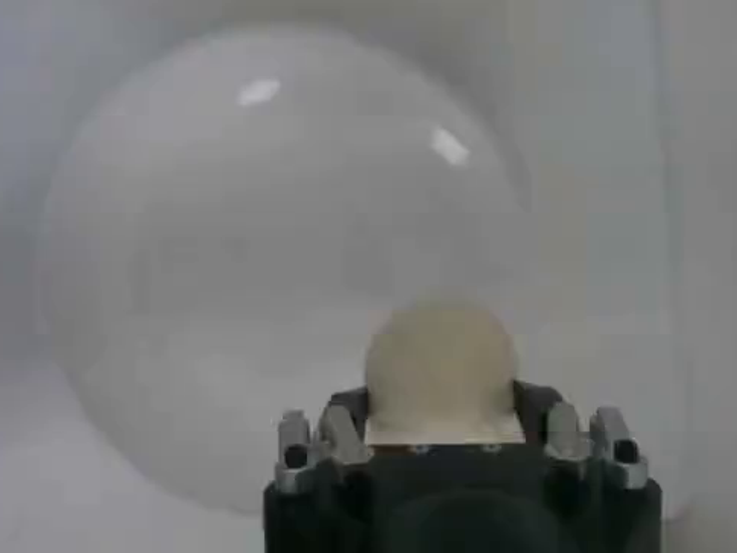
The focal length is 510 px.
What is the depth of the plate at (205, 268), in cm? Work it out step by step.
Actual span ≈ 31.0 cm
Edges: (74, 381), (458, 102)
Span in pixels = √((458 − 74)² + (381 − 102)²) = 475 px
Distance = focal length × actual span ÷ span in pixels = 510 × 31.0 ÷ 475 = 33.3 cm
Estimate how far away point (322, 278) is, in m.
0.345
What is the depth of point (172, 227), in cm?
30.9
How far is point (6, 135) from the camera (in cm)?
27.9
